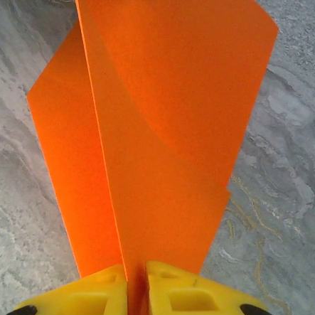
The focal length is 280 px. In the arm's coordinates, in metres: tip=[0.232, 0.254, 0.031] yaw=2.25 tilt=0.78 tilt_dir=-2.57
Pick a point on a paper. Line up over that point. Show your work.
Paper: pixel (170, 128)
Where the gripper would land: (139, 275)
Gap right in the picture ≈ 0.017 m
Gap up in the picture ≈ 0.062 m
Picture right, in the arm's axes = (cos(yaw), sin(yaw)) = (cos(2.25), sin(2.25)) = (-0.628, 0.778)
Picture up, in the arm's axes = (-sin(yaw), cos(yaw)) = (-0.778, -0.628)
Move = gap right × picture right + gap up × picture up = 0.017 × (-0.628, 0.778) + 0.062 × (-0.778, -0.628) = (-0.059, -0.026) m
Goal = tip + move = (0.232, 0.254) + (-0.059, -0.026) = (0.173, 0.228) m
Length of the move = √((-0.059)² + (-0.026)²) = 0.064 m
Lined up to begin with (within 0.02 m)? 0.064 ≥ 0.02, so no
